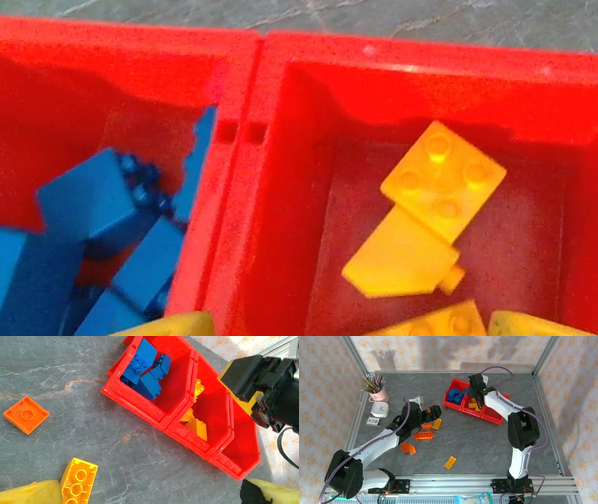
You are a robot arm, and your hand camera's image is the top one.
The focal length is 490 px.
Jaw opening for the yellow legos seen at (443, 178)?
Answer: Approximately 3.1 centimetres
Need depth of the blue legos seen at (94, 206) from the camera.
Answer: Approximately 19.9 centimetres
